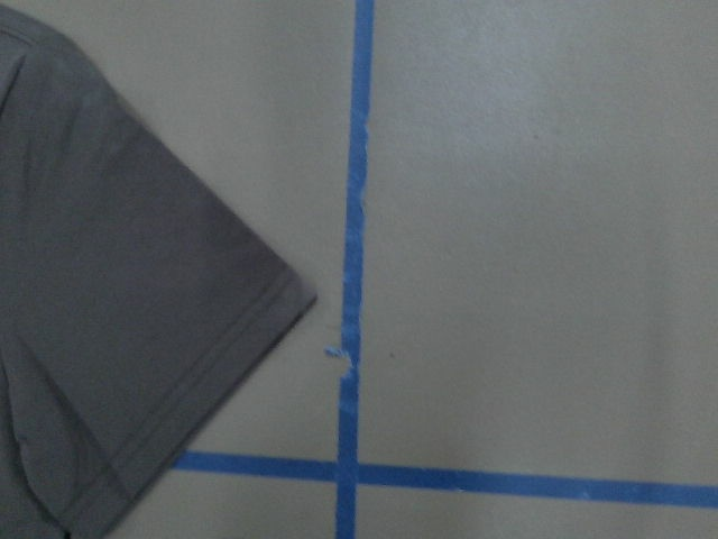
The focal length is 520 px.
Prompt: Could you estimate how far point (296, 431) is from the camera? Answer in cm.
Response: Approx. 26.1 cm

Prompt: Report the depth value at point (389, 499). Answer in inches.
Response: Approx. 10.0 in

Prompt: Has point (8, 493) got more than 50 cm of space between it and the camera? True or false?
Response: False

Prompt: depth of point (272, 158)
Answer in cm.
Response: Approx. 27.7 cm

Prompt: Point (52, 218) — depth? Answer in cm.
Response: Approx. 28.8 cm

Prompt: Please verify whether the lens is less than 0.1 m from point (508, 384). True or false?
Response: False

